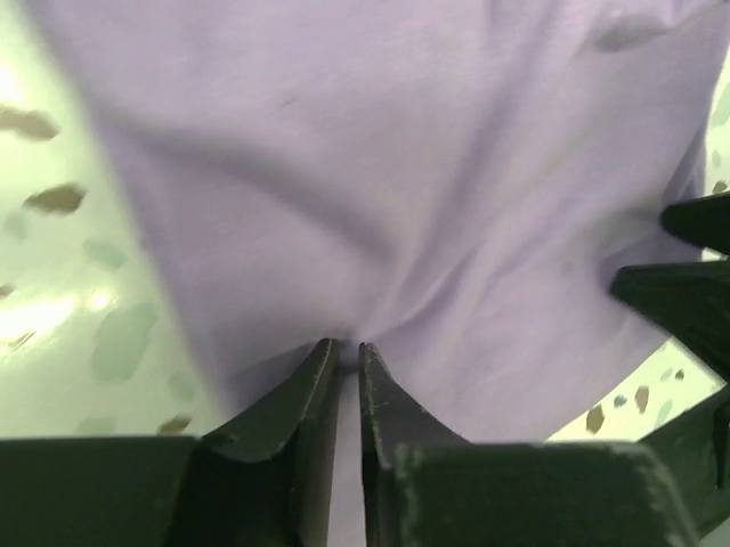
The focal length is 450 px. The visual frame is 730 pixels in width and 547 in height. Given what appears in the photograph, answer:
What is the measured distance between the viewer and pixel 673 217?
21.0 cm

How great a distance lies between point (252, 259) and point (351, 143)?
0.155 ft

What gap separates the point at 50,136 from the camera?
11.8cm

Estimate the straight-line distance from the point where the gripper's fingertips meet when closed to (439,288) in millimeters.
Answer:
42

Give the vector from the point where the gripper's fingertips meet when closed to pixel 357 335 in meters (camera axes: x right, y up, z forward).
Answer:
(0.003, 0.004, 0.010)

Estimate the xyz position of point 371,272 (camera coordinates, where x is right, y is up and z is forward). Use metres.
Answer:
(0.000, 0.001, 0.153)

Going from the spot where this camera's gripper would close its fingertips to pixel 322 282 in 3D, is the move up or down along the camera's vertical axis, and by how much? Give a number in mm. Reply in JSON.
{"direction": "up", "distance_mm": 23}

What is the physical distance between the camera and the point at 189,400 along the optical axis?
0.497 ft

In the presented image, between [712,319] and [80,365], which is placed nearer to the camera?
[80,365]

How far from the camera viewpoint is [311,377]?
11.8cm

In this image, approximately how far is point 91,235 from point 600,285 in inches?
7.97

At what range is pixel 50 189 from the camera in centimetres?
12.1

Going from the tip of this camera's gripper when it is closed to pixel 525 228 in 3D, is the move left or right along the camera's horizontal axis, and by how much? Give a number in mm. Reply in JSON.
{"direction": "right", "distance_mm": 68}

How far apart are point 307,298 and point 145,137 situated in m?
0.066

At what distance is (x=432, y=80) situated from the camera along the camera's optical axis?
14.0 cm

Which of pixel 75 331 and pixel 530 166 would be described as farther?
pixel 530 166

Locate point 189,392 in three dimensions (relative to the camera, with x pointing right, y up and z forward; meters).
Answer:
(-0.062, -0.039, 0.151)

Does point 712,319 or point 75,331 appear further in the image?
point 712,319

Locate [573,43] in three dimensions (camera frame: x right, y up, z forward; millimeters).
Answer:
(67, 78, 148)

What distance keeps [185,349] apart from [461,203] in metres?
0.107

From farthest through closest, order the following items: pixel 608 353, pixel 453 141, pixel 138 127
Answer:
pixel 608 353, pixel 453 141, pixel 138 127

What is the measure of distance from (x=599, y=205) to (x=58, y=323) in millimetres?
198

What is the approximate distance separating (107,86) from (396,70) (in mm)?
80

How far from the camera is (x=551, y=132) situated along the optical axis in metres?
0.161

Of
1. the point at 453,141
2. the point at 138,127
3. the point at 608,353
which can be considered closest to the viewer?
the point at 138,127

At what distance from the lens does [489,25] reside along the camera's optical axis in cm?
13.9

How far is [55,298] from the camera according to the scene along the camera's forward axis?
0.127m
